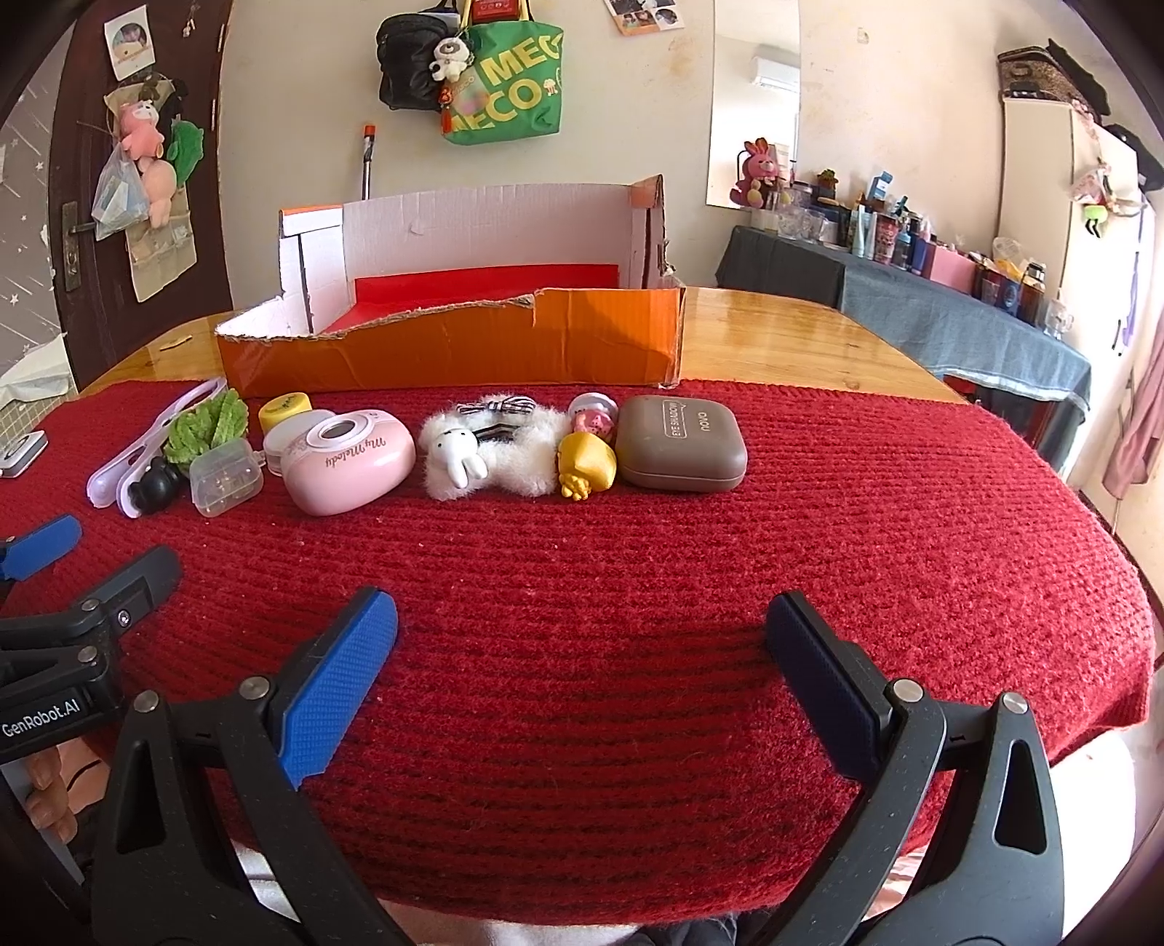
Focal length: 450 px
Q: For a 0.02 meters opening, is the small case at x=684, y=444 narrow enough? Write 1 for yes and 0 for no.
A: 0
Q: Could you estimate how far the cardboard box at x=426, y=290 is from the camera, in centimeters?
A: 38.2 centimeters.
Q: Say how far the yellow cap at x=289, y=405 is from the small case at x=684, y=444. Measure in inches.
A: 7.3 inches.
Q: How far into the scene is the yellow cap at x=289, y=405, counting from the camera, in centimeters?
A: 18.7 centimeters.
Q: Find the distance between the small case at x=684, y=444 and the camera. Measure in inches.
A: 6.1 inches.
